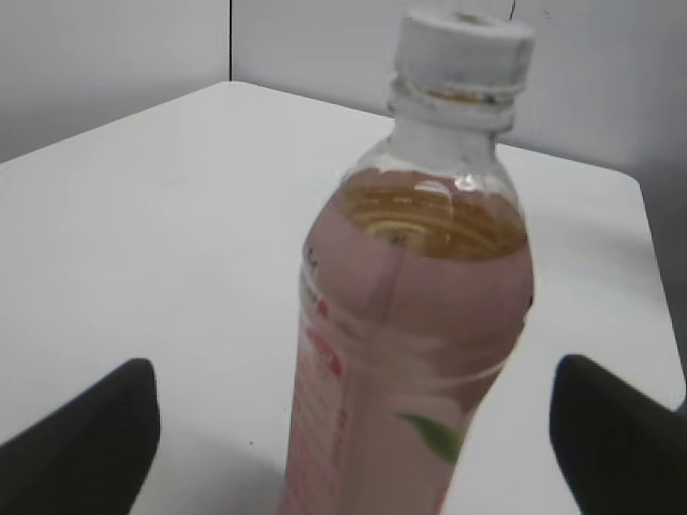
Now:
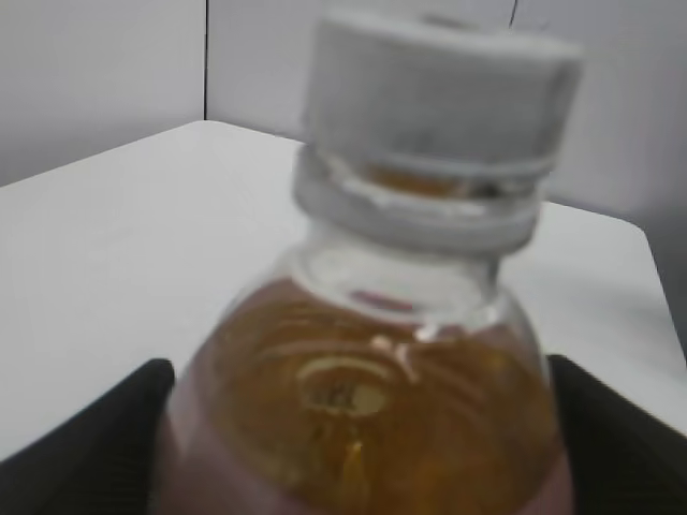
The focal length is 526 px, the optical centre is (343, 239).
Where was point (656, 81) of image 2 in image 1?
[653, 42]
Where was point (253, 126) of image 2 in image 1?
[277, 87]
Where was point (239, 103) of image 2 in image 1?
[264, 65]
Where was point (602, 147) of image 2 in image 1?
[603, 105]
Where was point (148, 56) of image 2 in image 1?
[181, 21]
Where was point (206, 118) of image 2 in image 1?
[232, 79]
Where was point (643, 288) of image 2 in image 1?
[632, 230]
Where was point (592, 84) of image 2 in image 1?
[594, 45]
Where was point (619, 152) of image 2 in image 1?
[618, 109]
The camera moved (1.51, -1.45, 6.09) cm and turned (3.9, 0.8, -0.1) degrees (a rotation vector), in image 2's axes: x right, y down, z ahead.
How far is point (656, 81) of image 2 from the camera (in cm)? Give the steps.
Match in image 1: (653, 42)
Lens distortion: small
With the camera's turn undone = (653, 42) rotated by (-3.9, -0.8, 0.1) degrees = (637, 84)
Disparity in x = 637 - 656 = -19 px
Pixels from centre = 637 - 343 = 294 px
Depth = (focal length × move right - pixels from centre × move ahead) / disparity = (526 × 1.51 - 294 × 6.09) / (-19) = (794.26 - 1790.46) / (-19) = -996.2 / (-19) = 52.4 cm
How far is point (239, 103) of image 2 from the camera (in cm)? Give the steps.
Match in image 1: (264, 65)
Lens distortion: small
With the camera's turn undone = (264, 65) rotated by (-3.9, -0.8, 0.1) degrees = (258, 103)
Disparity in x = 258 - 239 = 19 px
Pixels from centre = 258 - 343 = -85 px
Depth = (focal length × move right - pixels from centre × move ahead) / disparity = (526 × 1.51 - (-85) × 6.09) / 19 = (794.26 - (-517.65)) / 19 = 1311.91 / 19 = 69.0 cm
